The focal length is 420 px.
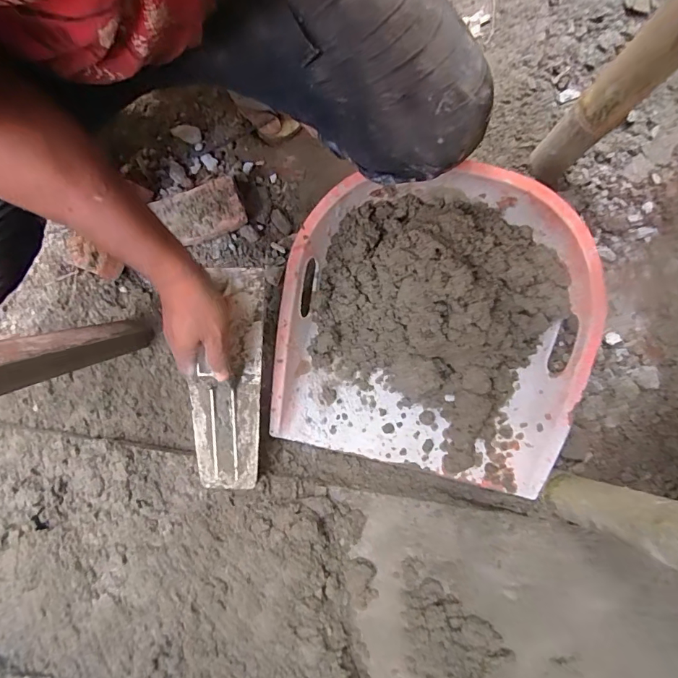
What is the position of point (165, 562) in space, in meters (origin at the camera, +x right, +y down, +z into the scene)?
(-0.231, 0.296, 0.548)

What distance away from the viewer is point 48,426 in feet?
2.017

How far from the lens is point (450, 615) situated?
559mm

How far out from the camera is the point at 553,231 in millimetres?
586

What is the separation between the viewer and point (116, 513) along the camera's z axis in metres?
0.567

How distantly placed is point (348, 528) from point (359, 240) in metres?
0.401

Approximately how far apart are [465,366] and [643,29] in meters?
0.431

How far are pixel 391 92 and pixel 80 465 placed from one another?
0.615m

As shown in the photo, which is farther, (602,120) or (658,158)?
(658,158)

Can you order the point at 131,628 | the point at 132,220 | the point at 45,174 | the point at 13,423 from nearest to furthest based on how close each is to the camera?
1. the point at 45,174
2. the point at 132,220
3. the point at 131,628
4. the point at 13,423

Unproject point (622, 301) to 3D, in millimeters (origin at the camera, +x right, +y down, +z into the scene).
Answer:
(458, -60, 703)

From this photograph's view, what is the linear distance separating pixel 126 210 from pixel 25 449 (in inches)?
16.70

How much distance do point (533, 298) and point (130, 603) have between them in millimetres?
672

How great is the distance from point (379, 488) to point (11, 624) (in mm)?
533

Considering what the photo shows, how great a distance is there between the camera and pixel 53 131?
0.347 meters

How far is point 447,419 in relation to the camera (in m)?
0.637

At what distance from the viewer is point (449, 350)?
0.598 meters

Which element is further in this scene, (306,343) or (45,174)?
(306,343)

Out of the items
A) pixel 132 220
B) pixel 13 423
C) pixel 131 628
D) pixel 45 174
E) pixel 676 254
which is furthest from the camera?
pixel 676 254

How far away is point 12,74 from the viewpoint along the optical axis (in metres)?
0.329

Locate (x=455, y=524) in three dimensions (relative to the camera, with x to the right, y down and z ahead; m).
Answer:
(0.162, 0.260, 0.598)

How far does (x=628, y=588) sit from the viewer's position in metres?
0.599
